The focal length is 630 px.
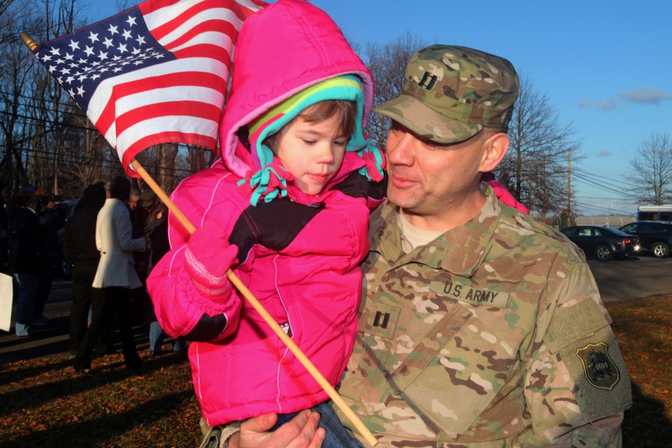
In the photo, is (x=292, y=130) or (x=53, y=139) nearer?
(x=292, y=130)

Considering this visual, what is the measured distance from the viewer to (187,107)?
8.90 ft

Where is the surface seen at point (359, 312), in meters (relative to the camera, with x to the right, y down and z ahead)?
(0.09, 0.36, 2.54)

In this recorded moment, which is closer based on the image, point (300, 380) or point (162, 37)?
point (300, 380)

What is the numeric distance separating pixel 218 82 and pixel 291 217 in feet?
2.92

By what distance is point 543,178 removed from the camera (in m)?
42.4

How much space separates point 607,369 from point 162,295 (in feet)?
4.96

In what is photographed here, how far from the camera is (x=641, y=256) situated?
30750 millimetres

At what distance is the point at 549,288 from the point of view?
7.28 ft

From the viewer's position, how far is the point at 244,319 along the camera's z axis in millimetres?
2346

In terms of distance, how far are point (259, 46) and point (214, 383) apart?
1.31 m

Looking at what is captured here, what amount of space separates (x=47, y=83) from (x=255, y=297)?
112 feet

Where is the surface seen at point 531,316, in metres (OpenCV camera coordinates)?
(0.68, 0.32, 2.20)

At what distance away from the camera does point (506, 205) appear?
271cm

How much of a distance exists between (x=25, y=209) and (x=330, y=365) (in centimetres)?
831

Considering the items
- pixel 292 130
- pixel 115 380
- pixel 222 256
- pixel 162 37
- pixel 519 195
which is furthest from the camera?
pixel 519 195

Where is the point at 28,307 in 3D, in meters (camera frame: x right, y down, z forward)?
(-4.63, 1.25, 9.52)

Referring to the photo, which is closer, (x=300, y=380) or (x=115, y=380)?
(x=300, y=380)

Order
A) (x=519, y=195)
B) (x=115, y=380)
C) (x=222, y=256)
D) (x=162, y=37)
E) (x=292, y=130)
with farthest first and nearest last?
(x=519, y=195) > (x=115, y=380) > (x=162, y=37) > (x=292, y=130) > (x=222, y=256)

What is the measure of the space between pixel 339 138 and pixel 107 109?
1.00 m

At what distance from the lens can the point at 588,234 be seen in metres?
27.9

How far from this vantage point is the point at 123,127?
259 centimetres

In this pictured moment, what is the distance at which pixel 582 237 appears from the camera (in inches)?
1088
